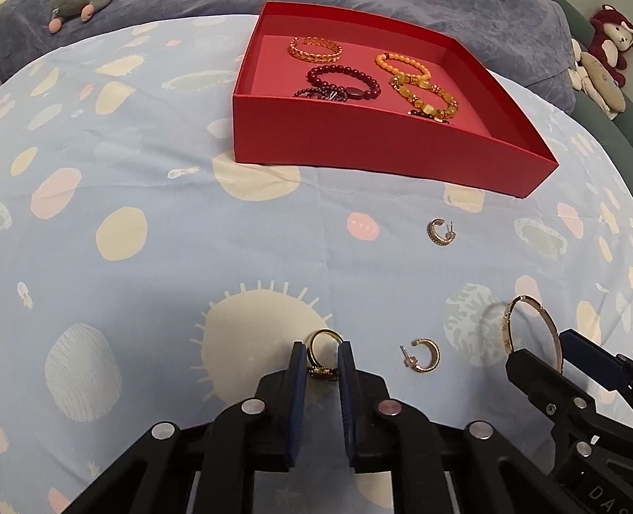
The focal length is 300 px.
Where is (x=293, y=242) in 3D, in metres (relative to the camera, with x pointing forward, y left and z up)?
(0.154, 0.012, 0.008)

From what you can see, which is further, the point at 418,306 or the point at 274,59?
the point at 274,59

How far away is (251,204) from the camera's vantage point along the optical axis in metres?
0.161

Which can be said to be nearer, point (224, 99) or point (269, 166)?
point (269, 166)

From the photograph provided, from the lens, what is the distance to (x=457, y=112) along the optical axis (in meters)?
0.257

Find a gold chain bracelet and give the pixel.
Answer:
[316, 48]

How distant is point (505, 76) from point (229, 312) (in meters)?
1.108

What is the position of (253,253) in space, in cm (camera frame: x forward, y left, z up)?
(14.8, 3.2, 0.2)

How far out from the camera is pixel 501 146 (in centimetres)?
16.0

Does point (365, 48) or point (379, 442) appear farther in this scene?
point (365, 48)

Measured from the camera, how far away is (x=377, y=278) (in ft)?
0.501

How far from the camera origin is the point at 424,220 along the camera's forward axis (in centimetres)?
17.7

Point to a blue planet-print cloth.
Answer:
[151, 248]

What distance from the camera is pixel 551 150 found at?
288 millimetres

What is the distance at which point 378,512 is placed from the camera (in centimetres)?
9.7

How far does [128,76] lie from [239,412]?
32.1 cm

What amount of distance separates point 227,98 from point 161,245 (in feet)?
0.453

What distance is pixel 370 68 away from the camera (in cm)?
26.9

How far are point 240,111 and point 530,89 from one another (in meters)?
1.149

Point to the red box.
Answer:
[369, 151]

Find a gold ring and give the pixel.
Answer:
[324, 345]
